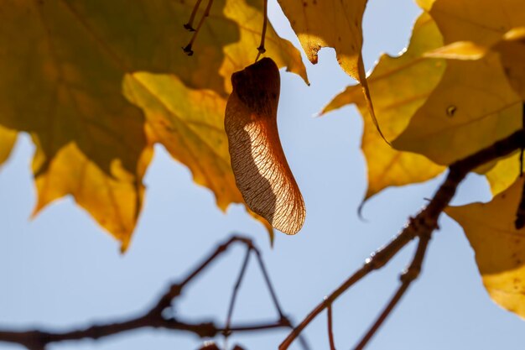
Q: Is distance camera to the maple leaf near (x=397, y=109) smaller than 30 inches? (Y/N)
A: Y.
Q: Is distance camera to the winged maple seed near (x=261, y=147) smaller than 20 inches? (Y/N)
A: Y.
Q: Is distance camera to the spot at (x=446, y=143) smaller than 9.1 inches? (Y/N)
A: N.
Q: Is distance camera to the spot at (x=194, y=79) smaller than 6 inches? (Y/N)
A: N.
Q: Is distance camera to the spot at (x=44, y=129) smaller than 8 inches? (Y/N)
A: N.
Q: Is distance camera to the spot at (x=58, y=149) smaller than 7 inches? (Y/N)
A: N.
